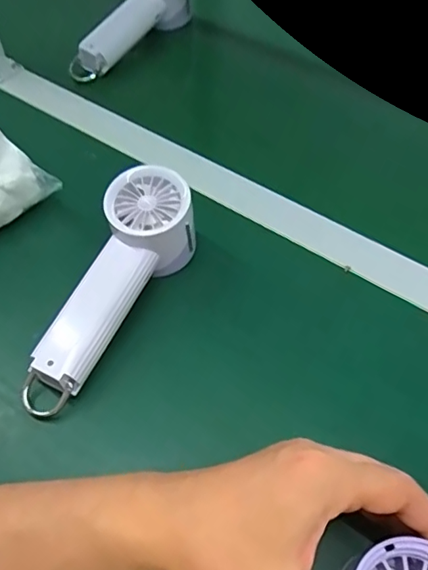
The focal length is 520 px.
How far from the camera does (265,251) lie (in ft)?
1.395

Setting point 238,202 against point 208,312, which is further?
point 238,202

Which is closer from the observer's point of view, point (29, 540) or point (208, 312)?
point (29, 540)

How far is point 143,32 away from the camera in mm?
612

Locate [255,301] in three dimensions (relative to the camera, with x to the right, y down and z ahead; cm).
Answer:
(3.4, 1.4, 43.1)

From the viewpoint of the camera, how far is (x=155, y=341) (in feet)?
1.298

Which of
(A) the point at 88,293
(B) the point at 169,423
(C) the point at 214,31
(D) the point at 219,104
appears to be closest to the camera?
(A) the point at 88,293

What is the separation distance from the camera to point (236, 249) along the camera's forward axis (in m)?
0.419

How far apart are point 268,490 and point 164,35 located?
0.567 meters

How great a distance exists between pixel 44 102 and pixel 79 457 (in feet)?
1.223

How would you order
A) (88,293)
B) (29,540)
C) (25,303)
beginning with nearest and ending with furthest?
(29,540) → (88,293) → (25,303)

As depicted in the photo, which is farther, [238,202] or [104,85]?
[104,85]

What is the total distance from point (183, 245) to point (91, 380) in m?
0.121

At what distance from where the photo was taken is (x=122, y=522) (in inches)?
9.02

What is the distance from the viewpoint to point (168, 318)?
0.402m

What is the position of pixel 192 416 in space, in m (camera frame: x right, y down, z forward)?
(-0.018, 0.107, 0.412)

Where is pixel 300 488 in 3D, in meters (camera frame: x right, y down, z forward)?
(0.039, 0.092, 0.229)

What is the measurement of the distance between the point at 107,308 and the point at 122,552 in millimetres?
170

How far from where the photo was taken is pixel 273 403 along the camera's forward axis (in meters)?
0.438

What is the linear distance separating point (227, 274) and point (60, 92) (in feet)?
0.997

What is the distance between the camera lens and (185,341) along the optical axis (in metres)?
0.409

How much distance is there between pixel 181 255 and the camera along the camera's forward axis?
40.3cm

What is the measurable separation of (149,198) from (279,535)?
250mm
